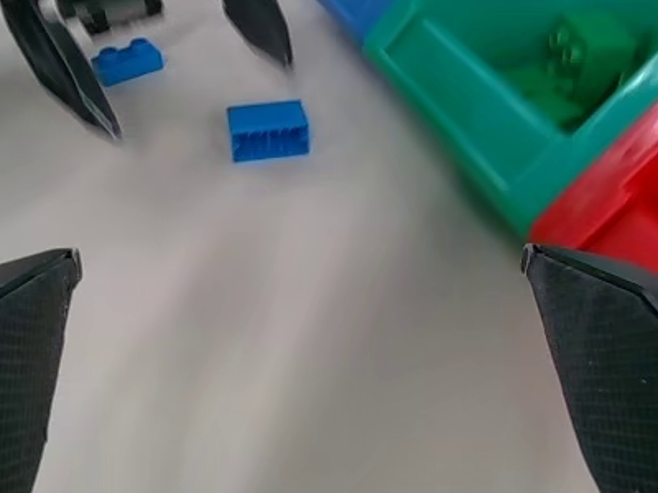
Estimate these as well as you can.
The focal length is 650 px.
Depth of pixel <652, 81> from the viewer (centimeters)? Depth: 17.8 centimeters.
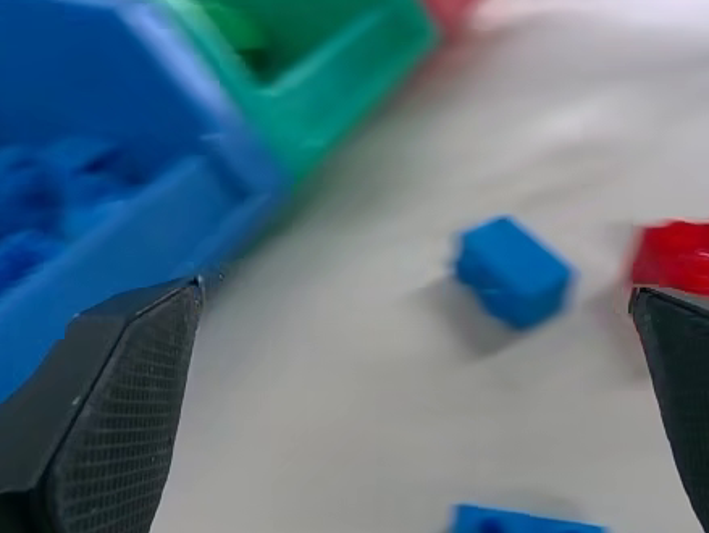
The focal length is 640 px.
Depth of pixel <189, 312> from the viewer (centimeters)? Depth: 9.6 centimeters.
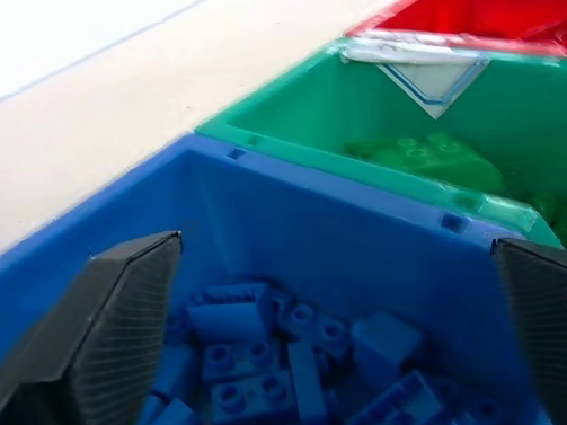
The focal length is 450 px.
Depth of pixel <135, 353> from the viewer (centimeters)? Depth: 7.6 centimeters.
